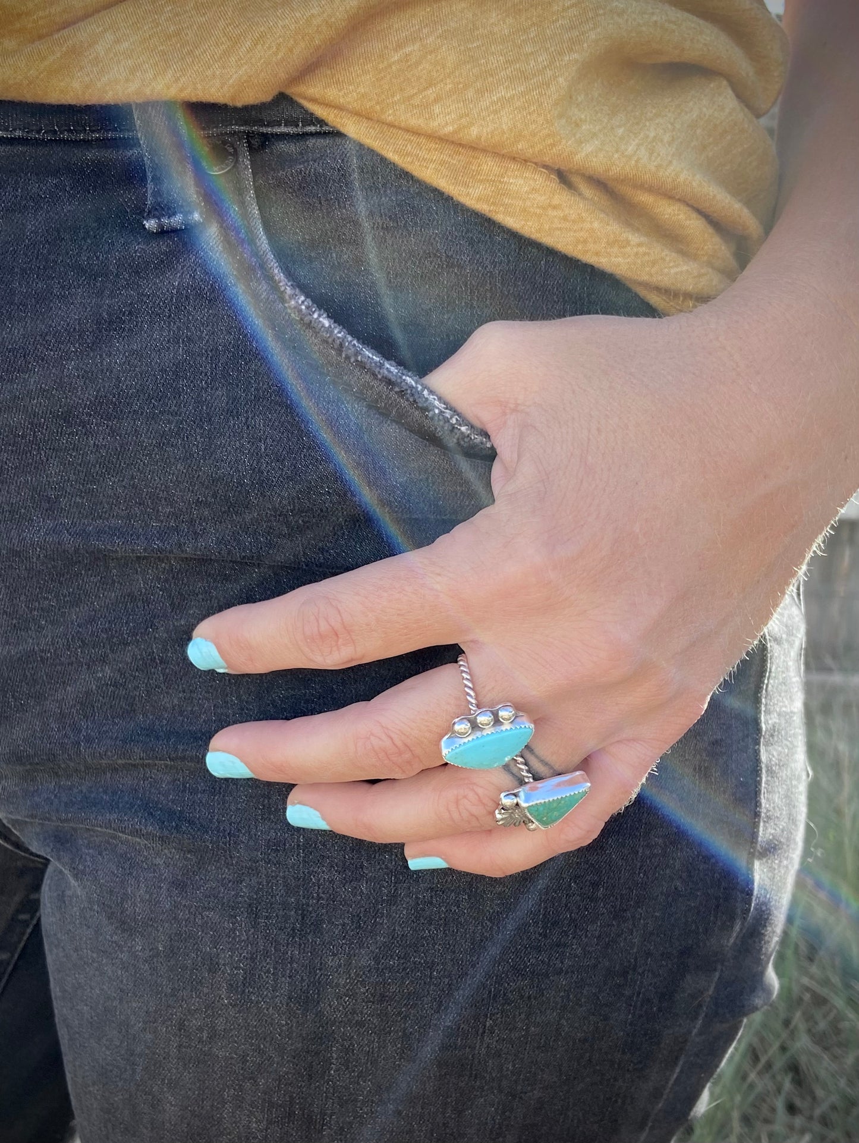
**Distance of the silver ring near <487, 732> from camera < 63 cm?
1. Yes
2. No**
1. Yes

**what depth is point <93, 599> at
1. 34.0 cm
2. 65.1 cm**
1. 34.0 cm

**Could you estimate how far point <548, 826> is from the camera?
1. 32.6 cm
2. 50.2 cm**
1. 32.6 cm

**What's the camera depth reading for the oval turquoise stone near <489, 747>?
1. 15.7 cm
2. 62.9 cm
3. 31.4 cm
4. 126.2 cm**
3. 31.4 cm

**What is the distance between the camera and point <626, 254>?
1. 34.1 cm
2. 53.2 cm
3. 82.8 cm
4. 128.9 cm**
1. 34.1 cm

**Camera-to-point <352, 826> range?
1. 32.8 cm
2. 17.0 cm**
1. 32.8 cm

